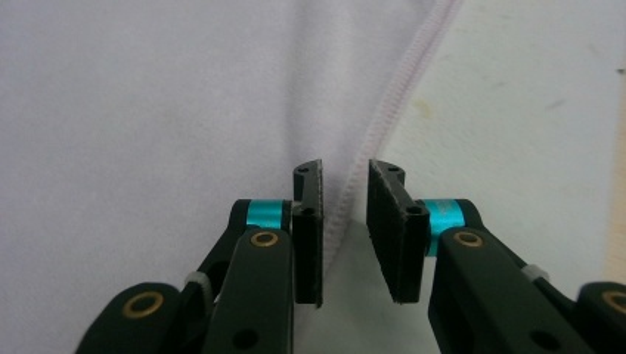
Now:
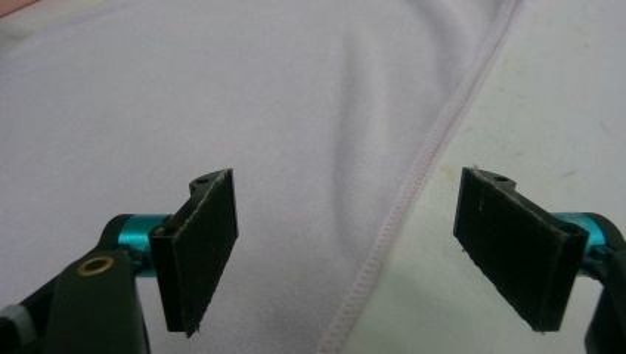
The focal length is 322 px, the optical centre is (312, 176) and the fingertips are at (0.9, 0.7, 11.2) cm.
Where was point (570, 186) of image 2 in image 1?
[556, 118]
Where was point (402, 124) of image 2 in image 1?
[368, 53]
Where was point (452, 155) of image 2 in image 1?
[427, 88]
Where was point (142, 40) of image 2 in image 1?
out of view
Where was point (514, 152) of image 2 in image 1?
[496, 82]
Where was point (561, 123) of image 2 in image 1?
[548, 47]
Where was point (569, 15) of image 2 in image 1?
out of view
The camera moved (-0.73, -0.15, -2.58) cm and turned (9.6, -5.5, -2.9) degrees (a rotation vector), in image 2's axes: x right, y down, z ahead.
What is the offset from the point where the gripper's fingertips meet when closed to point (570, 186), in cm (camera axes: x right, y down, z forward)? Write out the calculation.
Match in image 1: (556, 118)
Lens distortion: small
With the camera's turn undone = (556, 118) rotated by (-9.6, 5.5, 2.9) degrees = (606, 184)
Parallax in x = 606 - 570 = 36 px
Pixels from centre = 606 - 312 = 294 px
Depth = (focal length × move right - pixels from centre × move ahead) / parallax = (322 × (-0.73) - 294 × (-2.58)) / 36 = (-235.06 - (-758.52)) / 36 = 523.46 / 36 = 14.5 cm
Right of the camera = (x - centre x) × depth / focal length = (570 - 312) × 14.5 / 322 = 11.6 cm
Down from the camera = (y - centre y) × depth / focal length = (186 - 176) × 14.5 / 322 = 0.5 cm
From the fingertips = (right, down, depth) - fingertips = (11.6, 0.5, 14.5) - (0.9, 0.7, 11.2) = (10.7, -0.2, 3.3) cm
Between the fingers? no
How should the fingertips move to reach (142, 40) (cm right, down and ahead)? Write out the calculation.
Match in image 1: out of view, so can't triangulate
Estimated depth ≈ 27.8 cm
Right of the camera ≈ -14.8 cm
Down from the camera ≈ -11.9 cm
From the fingertips = (right, down, depth) - fingertips = (-14.8, -11.9, 27.8) - (0.9, 0.7, 11.2) = (-15.7, -12.6, 16.6) cm
Between the fingers? no
